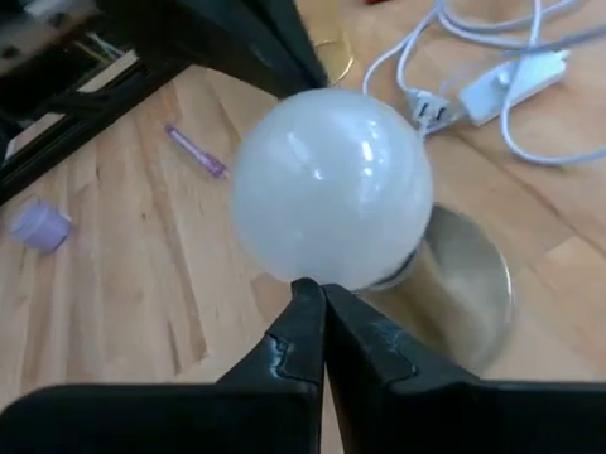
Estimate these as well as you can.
<question>Check the photo: how much farther is the spot at pixel column 1, row 201 than the spot at pixel column 221, row 271?</question>
<answer>Relative to the spot at pixel column 221, row 271, the spot at pixel column 1, row 201 is further back by 9.5 inches.</answer>
<question>Which is more close to camera, the spot at pixel column 335, row 423 or the globe at column 316, row 267?</question>
<answer>Of the globe at column 316, row 267 and the spot at pixel column 335, row 423, the one nearer the lens is the globe at column 316, row 267.</answer>
<question>Report the depth difference of the spot at pixel column 235, row 130 with respect to the spot at pixel column 231, row 283.</question>
<answer>Behind the spot at pixel column 231, row 283, at a greater camera distance, sits the spot at pixel column 235, row 130, by 4.1 inches.</answer>
<question>Does the spot at pixel column 390, row 160 fall at a range of less than 2 inches from the camera?</question>
<answer>No.</answer>
<question>distance from camera to the spot at pixel column 438, row 327?</question>
<answer>From the viewpoint of this photo, the spot at pixel column 438, row 327 is 8.1 inches away.</answer>
<question>I need the actual distance from the globe at column 316, row 267 to the spot at pixel column 438, row 327, not the on-screen one.</question>
<answer>A string stretched from the globe at column 316, row 267 to the spot at pixel column 438, row 327 would measure 4.7 inches.</answer>
<question>So how far is the spot at pixel column 390, row 160 from the spot at pixel column 221, row 271?</question>
<answer>A straight line from the spot at pixel column 390, row 160 to the spot at pixel column 221, row 271 would be 8.7 inches long.</answer>
